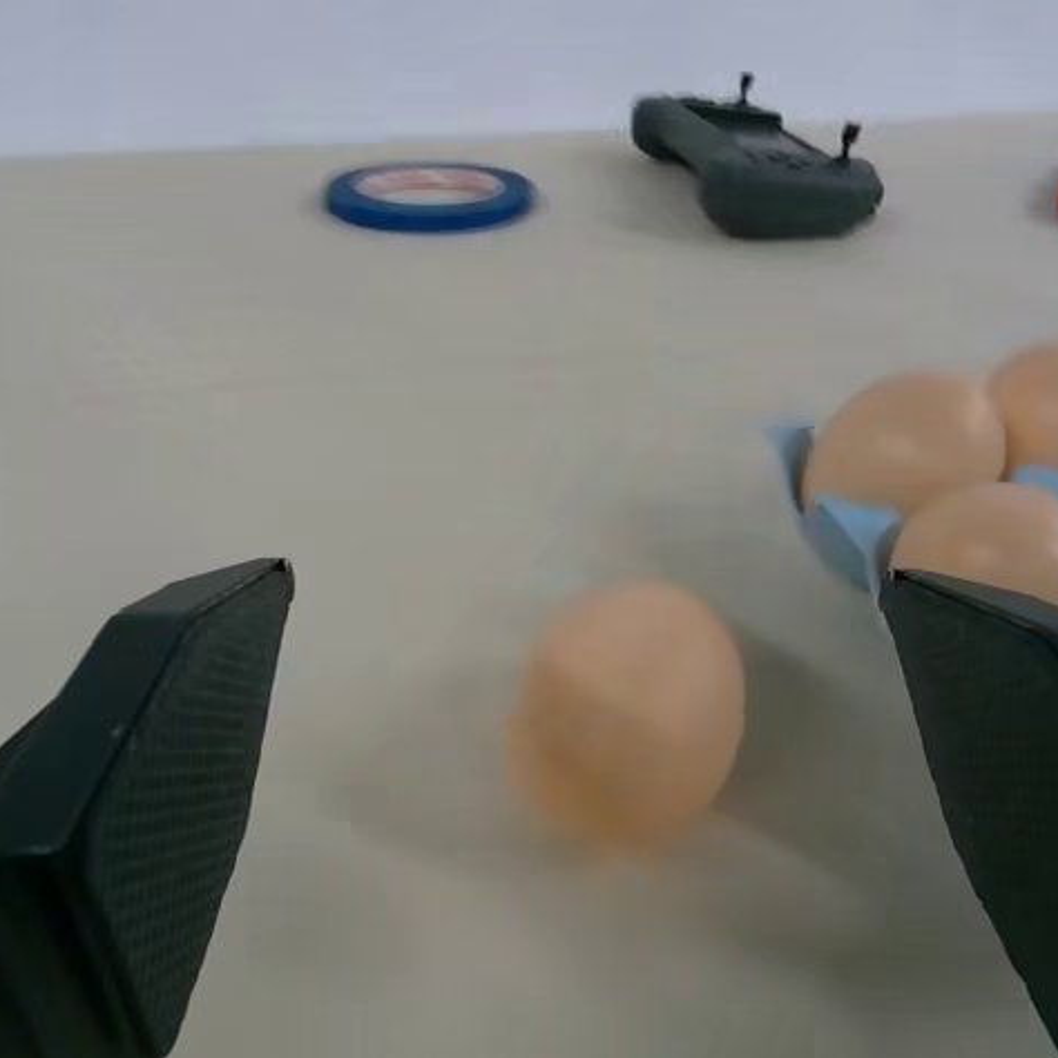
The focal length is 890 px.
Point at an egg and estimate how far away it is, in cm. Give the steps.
Position in the image: (918, 436)
Edges: (801, 484), (992, 408)
Span in the image = √((992 − 801)² + (484 − 408)²) = 206 px
Actual span ≈ 4.2 cm
Distance from the camera = focal length × actual span / span in the image = 890 × 4.2 / 206 = 18.1 cm
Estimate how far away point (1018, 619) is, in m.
0.077
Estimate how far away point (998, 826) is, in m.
0.077
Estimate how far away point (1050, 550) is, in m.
0.142
